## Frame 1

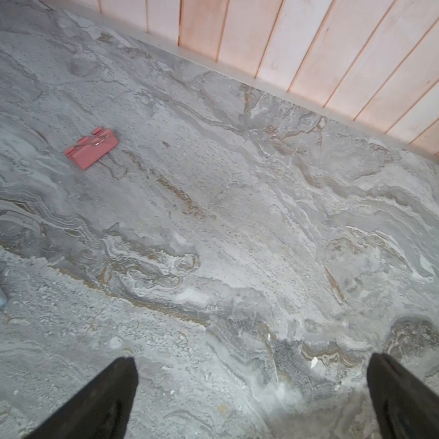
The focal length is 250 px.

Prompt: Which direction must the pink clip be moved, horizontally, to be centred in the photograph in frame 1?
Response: right

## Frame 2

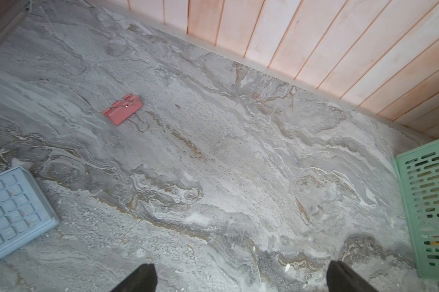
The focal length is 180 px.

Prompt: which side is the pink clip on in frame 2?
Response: left

